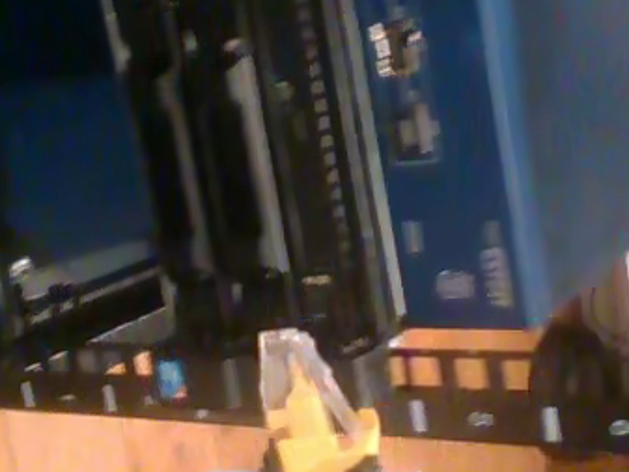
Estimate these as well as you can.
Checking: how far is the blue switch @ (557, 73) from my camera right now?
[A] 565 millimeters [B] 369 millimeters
[B] 369 millimeters
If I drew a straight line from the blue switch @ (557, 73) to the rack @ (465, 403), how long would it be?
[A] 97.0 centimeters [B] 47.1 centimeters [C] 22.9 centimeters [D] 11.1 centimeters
[D] 11.1 centimeters
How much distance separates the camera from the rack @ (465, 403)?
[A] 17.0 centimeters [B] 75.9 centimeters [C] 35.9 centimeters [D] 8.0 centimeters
[C] 35.9 centimeters
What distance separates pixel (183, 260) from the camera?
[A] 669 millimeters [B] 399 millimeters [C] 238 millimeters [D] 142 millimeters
[B] 399 millimeters
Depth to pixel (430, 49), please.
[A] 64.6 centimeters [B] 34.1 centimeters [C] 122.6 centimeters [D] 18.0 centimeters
[B] 34.1 centimeters
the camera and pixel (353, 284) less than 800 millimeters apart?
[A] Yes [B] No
[A] Yes
